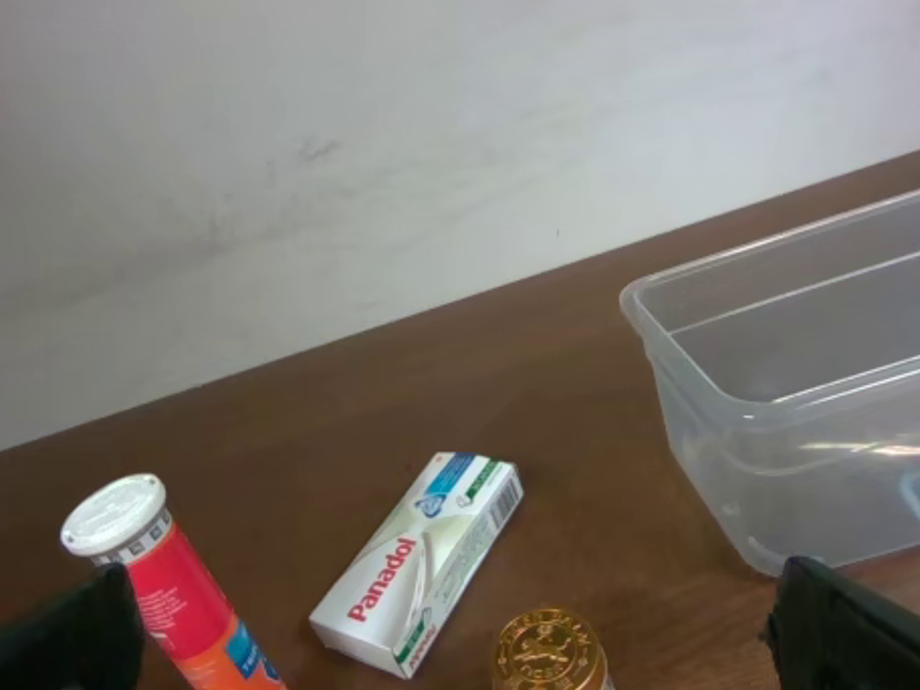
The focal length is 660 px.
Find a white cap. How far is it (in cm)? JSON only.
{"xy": [111, 515], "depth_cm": 20.2}
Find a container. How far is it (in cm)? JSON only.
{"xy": [874, 350], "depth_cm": 35.7}
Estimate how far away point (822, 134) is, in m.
0.603
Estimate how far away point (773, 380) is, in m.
0.358
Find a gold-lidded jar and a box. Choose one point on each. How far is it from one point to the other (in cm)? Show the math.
Gold-lidded jar: pixel (551, 682), depth ~ 20.7 cm
Box: pixel (382, 614), depth ~ 28.8 cm
Difference in the image plane ~ 6.4 cm
Depth difference = 28.8 - 20.7 = 8.1 cm
Total distance = sqrt(difference in the image plane**2 + depth difference**2) = sqrt(6.4**2 + 8.1**2) = 10.3 cm
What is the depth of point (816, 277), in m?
0.333
